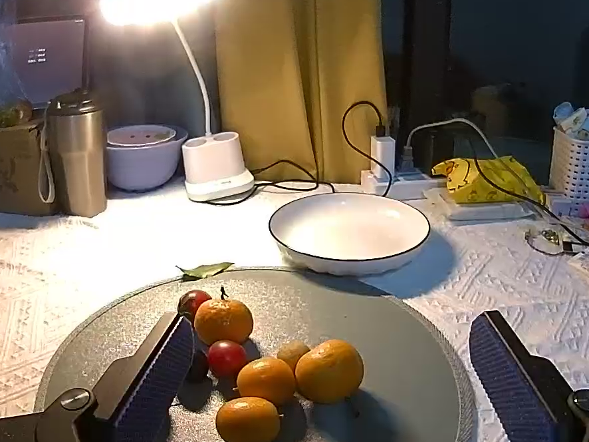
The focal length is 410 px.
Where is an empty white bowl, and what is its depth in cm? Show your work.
Pixel: (350, 229)
Edge pixels: (270, 234), (430, 234)
Size in pixels = 430 - 270 = 160 px
Physical size ≈ 17.3 cm
Depth = focal length * physical size / size in pixels = 410 * 17.3 / 160 = 44.3 cm
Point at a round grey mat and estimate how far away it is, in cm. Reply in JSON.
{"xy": [403, 434], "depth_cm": 22.3}
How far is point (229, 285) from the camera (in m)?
0.380
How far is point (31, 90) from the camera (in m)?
0.531
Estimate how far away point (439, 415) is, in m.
0.236
